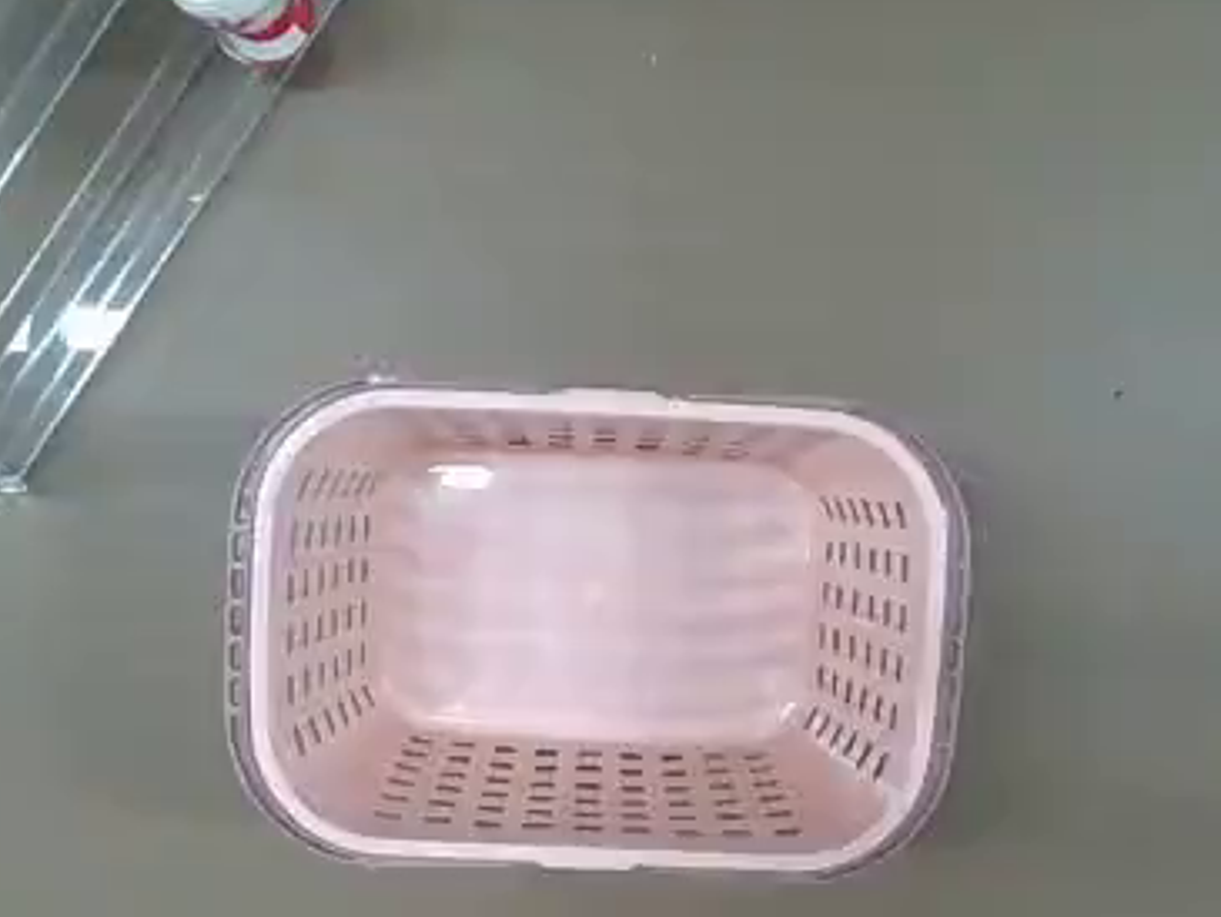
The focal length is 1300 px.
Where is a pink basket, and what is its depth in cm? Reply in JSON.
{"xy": [560, 630], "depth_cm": 70.1}
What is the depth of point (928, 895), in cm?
73.0
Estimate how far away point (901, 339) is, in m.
0.69
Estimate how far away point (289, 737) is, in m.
0.55
